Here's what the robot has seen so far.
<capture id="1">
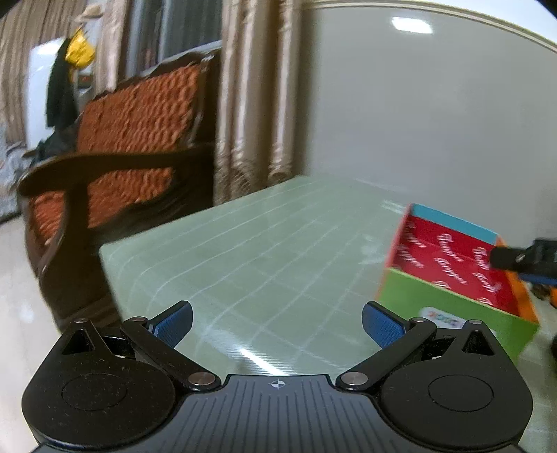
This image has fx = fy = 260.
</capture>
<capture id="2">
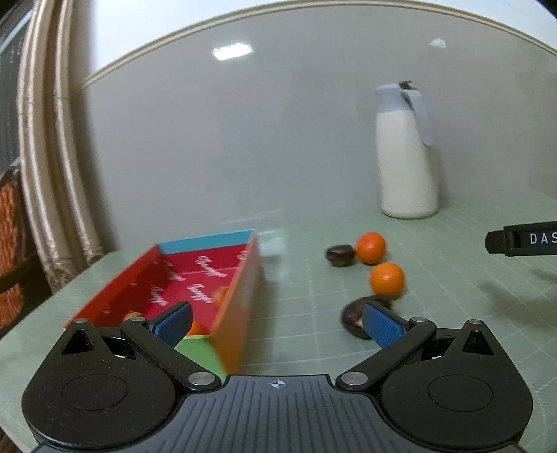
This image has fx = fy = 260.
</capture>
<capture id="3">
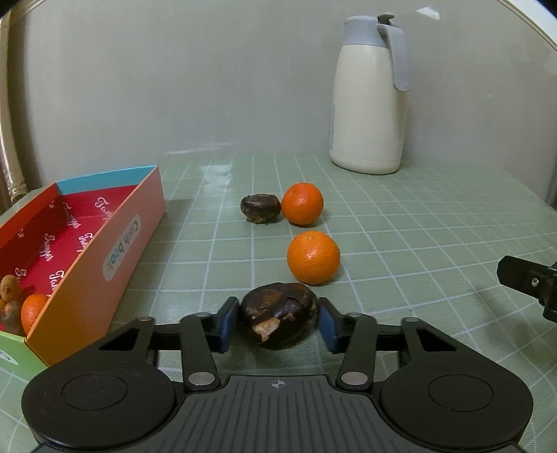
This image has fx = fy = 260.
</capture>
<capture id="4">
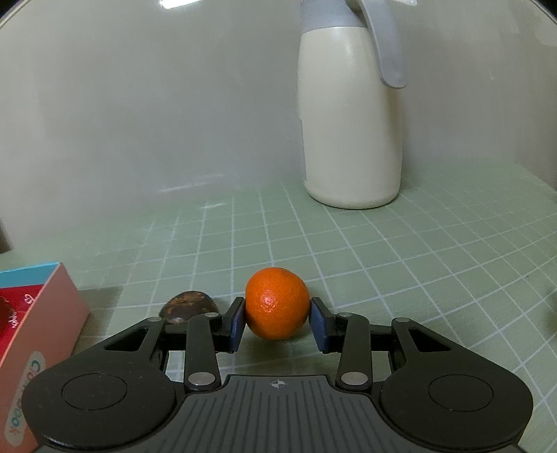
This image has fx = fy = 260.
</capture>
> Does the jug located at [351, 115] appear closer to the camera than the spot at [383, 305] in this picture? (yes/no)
no
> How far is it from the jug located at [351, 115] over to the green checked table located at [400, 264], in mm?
149 mm
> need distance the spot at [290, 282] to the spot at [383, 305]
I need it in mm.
80 mm
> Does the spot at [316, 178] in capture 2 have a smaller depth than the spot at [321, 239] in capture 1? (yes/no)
no
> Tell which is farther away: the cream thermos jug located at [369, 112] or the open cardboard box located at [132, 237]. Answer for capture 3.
the cream thermos jug
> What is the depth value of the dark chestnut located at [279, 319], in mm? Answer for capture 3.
122 mm
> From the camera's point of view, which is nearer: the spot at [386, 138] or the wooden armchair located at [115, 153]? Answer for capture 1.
the wooden armchair located at [115, 153]
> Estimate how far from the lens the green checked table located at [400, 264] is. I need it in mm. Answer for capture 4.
203 mm
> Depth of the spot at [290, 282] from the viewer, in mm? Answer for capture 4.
135 mm
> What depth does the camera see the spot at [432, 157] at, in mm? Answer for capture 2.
410 mm
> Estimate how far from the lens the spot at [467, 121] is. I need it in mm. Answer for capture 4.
355 mm
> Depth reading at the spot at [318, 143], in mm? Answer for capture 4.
266 mm
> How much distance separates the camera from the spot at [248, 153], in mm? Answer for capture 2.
563 mm
